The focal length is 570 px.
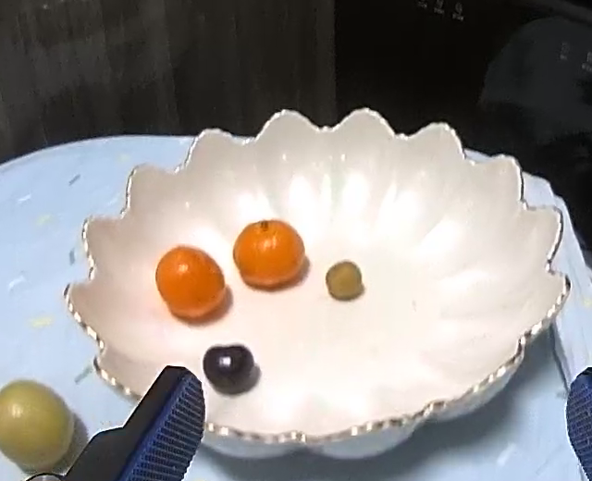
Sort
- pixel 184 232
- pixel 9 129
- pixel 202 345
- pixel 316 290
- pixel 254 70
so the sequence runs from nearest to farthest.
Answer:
pixel 202 345 → pixel 316 290 → pixel 184 232 → pixel 9 129 → pixel 254 70

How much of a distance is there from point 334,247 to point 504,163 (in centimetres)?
13.1

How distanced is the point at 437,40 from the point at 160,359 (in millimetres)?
430

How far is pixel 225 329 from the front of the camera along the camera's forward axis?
13.61 inches

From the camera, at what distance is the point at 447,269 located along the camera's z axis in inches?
14.30

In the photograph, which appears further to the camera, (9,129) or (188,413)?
(9,129)

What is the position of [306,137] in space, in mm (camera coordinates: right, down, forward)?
(7, -78, 428)

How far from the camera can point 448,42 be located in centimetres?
54.7

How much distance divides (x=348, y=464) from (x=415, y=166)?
219mm

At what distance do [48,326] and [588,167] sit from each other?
453 mm

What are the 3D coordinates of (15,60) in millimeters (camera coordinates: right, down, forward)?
(-327, -197, 574)

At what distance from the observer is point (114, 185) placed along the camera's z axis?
49.7 centimetres

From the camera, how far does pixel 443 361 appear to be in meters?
0.303

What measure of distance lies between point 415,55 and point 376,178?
0.257 metres

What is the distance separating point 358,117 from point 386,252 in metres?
0.107

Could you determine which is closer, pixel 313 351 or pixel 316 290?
pixel 313 351

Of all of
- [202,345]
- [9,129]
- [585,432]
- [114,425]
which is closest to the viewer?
[585,432]

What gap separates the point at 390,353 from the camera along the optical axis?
31.8cm

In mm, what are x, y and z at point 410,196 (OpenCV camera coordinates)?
(81, -31, 400)

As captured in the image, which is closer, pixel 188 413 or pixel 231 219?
pixel 188 413

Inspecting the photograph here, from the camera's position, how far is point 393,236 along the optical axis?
39.6cm

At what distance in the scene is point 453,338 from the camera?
31.7cm

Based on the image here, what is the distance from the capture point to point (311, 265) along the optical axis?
38.6cm
